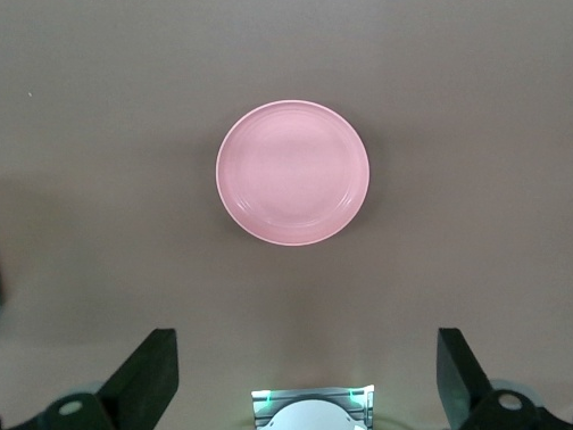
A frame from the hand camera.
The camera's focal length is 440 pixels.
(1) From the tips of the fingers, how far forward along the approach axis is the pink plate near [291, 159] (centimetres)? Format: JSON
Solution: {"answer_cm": 42.9}
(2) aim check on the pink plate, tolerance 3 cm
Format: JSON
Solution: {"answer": false}
